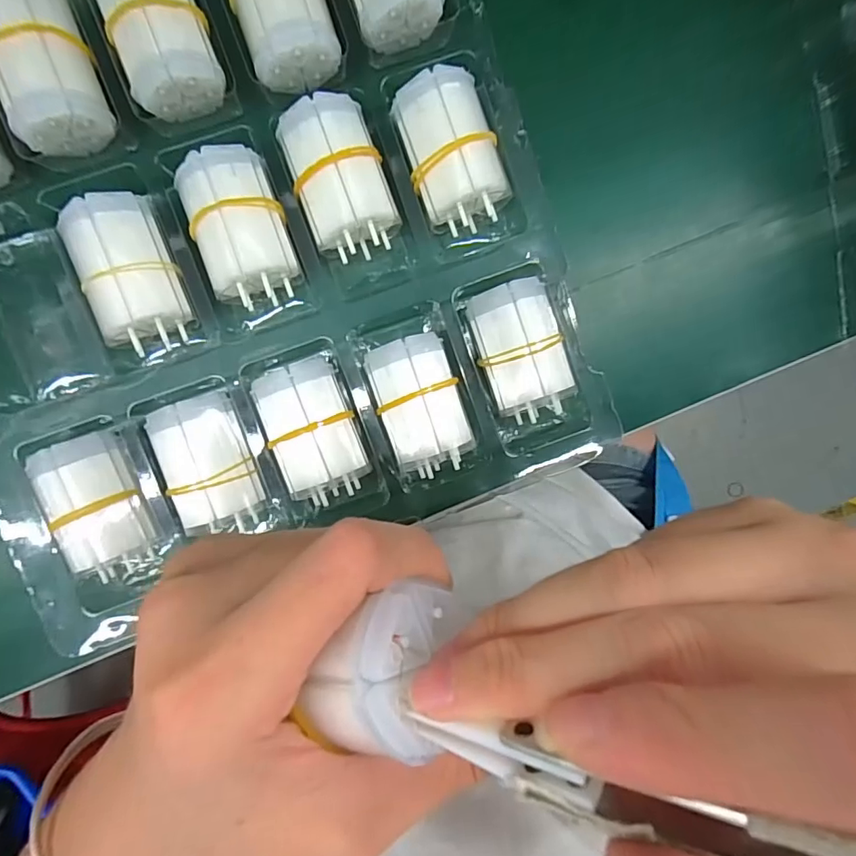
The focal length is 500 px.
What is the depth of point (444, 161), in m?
0.22
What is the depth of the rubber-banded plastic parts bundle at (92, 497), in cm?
22.6
